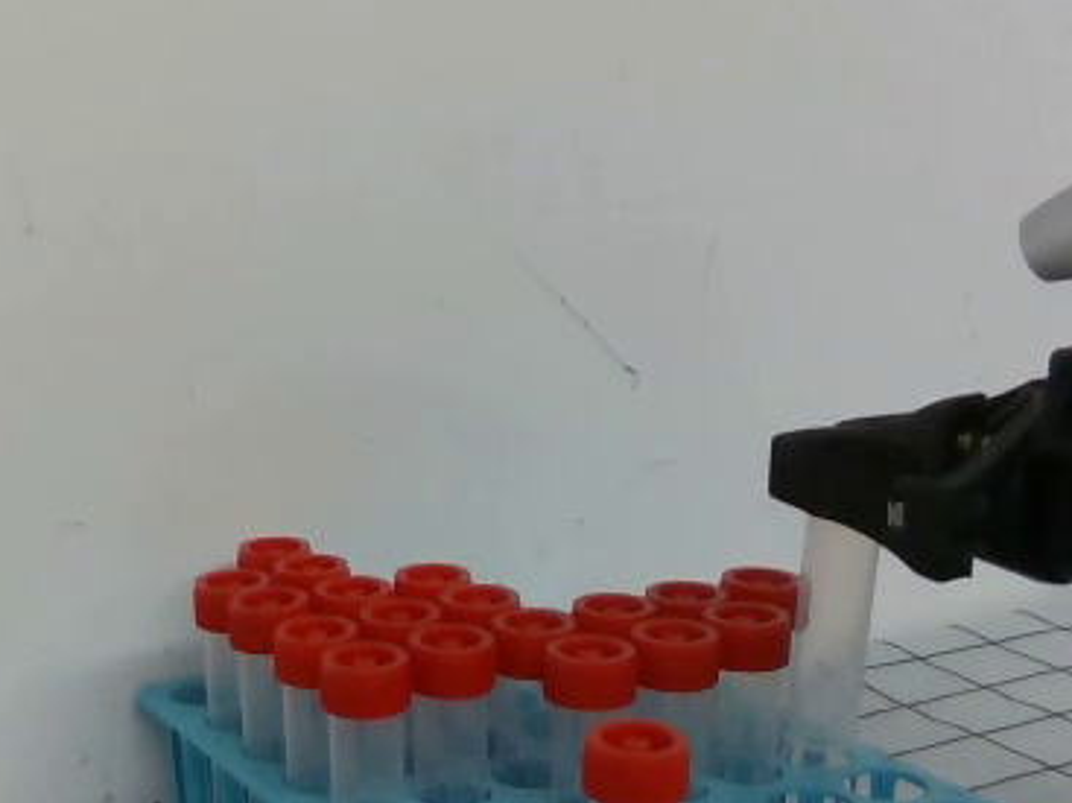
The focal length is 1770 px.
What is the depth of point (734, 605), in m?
0.62
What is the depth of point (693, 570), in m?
0.80
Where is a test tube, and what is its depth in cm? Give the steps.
Pixel: (360, 670)
Edge pixels: (331, 734), (404, 734)
Apparent span = 404 − 331 = 73 px
Actual span ≈ 2.4 cm
Depth = focal length × actual span ÷ apparent span = 1770 × 2.4 ÷ 73 = 58.2 cm
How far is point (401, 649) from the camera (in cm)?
59.7
